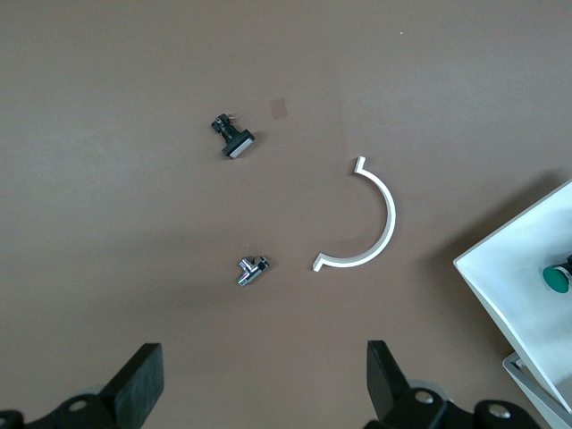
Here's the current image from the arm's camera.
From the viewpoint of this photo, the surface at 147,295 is 0.594 metres away.
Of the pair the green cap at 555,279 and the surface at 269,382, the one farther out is the surface at 269,382.
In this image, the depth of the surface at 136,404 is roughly 0.124 metres.
